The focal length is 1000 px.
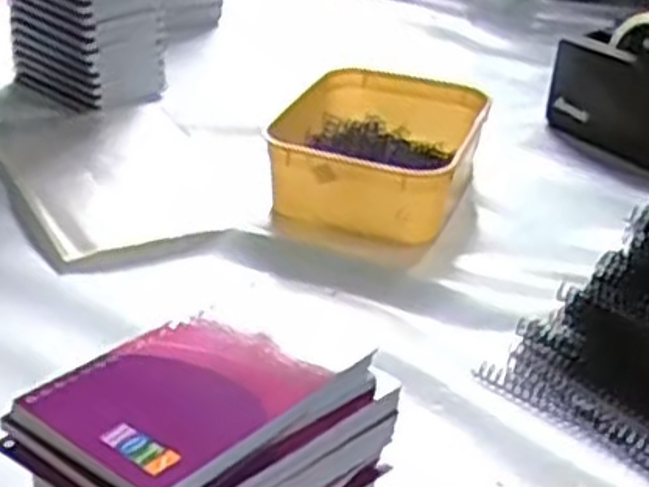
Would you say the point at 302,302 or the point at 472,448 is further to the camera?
the point at 302,302

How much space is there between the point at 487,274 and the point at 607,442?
0.201m

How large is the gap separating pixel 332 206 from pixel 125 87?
303 millimetres

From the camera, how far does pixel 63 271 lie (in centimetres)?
73.7

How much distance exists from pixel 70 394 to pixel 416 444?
0.266 metres

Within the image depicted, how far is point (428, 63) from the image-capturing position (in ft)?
4.830

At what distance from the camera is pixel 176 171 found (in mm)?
894

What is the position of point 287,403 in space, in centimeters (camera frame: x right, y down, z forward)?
(-1.5, 6.4, 39.4)

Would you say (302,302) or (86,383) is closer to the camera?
(86,383)

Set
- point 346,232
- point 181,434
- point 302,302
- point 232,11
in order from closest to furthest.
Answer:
point 181,434 < point 302,302 < point 346,232 < point 232,11

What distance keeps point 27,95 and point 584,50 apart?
584 millimetres

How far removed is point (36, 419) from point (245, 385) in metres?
0.081

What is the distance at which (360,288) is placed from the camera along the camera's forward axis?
74.2 centimetres

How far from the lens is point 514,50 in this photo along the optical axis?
4.357 feet

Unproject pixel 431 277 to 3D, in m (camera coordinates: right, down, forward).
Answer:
(0.082, 0.026, 0.764)

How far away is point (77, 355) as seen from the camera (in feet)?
2.182

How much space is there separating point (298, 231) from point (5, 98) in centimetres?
42.7

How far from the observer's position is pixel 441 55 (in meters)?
1.426

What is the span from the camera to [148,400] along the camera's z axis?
0.382 metres

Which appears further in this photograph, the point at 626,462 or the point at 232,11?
the point at 232,11

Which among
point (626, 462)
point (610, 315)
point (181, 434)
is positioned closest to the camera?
point (181, 434)

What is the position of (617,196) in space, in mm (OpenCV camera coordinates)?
(263, -42, 895)

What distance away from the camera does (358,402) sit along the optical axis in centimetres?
41.1
